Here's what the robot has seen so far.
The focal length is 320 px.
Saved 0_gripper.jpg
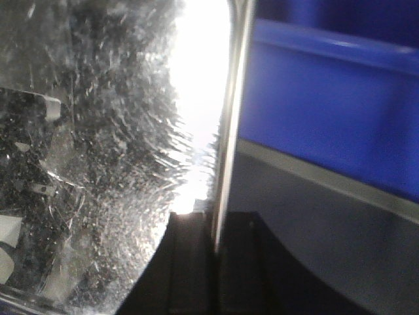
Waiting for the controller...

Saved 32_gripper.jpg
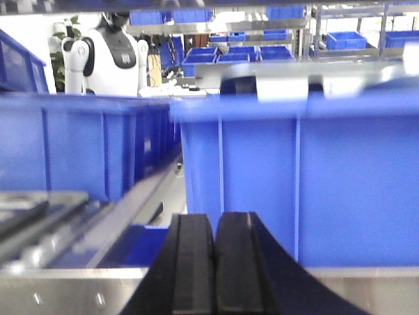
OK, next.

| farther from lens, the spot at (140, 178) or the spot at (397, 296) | the spot at (140, 178) |
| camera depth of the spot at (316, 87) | 288 mm |
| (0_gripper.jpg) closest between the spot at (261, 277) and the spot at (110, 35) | the spot at (261, 277) |
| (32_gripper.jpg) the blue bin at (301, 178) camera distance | 287 mm |
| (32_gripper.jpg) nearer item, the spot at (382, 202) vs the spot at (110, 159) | the spot at (382, 202) |
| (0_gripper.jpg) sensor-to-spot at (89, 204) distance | 147 mm |
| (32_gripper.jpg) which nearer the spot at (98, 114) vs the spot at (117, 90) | the spot at (98, 114) |
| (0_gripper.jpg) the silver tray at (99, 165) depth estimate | 142 mm |
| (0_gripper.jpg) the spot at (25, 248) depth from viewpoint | 159 mm |
